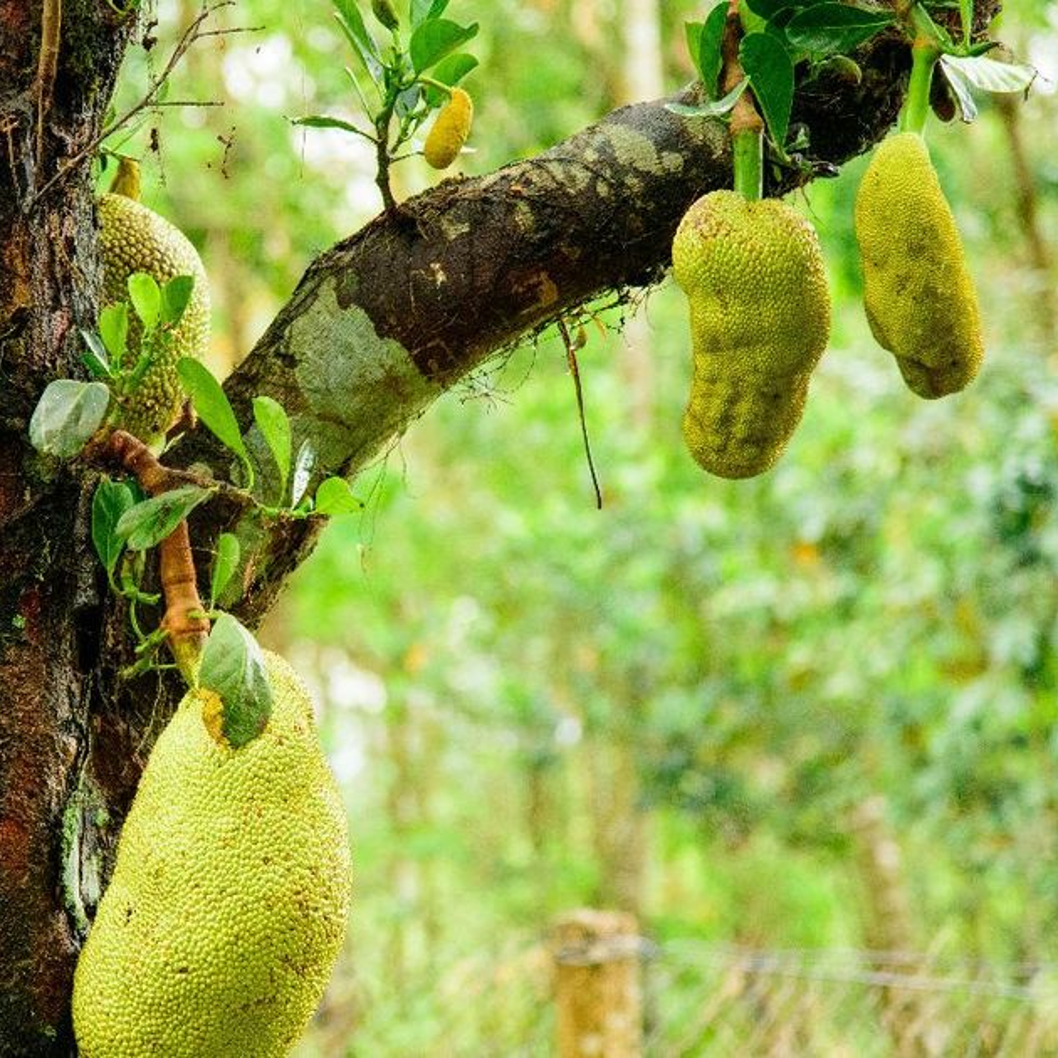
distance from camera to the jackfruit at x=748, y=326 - 210cm
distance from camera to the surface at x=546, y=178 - 224cm
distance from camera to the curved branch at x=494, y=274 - 224cm
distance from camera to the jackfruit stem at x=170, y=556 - 211cm
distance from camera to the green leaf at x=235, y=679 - 195cm
